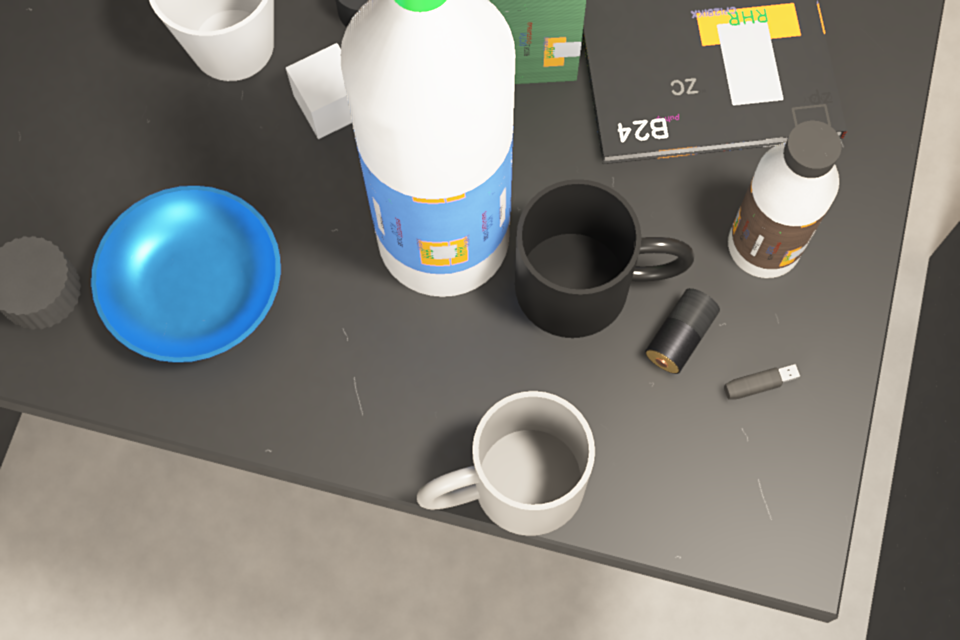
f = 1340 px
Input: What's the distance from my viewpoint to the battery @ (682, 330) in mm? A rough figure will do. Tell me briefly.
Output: I'd estimate 842 mm.
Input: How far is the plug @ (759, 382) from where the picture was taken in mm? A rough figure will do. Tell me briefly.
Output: Roughly 845 mm.
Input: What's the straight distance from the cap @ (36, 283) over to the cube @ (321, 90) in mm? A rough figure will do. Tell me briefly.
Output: 222 mm or so.
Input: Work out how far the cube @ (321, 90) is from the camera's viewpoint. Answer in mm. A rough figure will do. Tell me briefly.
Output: Estimated at 887 mm.
